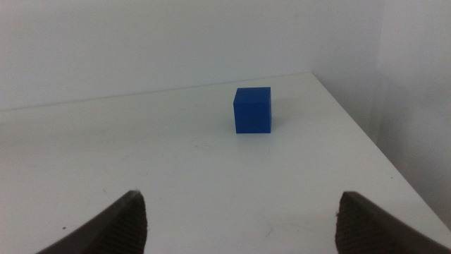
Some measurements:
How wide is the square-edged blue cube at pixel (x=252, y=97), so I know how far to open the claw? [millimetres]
approximately 50 millimetres
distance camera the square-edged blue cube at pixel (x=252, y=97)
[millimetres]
approximately 438 millimetres
